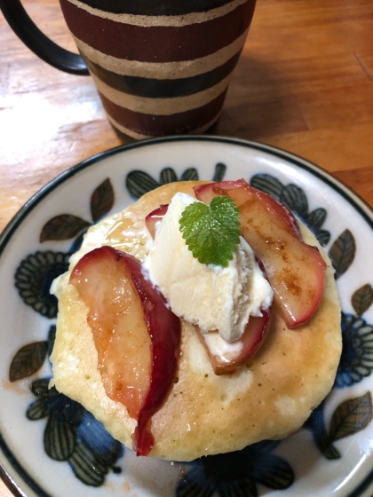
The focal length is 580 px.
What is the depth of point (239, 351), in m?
0.218
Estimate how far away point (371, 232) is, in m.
0.268
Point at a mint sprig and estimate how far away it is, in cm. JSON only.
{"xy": [211, 230], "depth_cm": 20.9}
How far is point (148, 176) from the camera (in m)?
0.300
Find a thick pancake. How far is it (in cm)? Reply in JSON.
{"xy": [197, 384], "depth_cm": 22.7}
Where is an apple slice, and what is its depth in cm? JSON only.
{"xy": [129, 335], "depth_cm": 22.6}
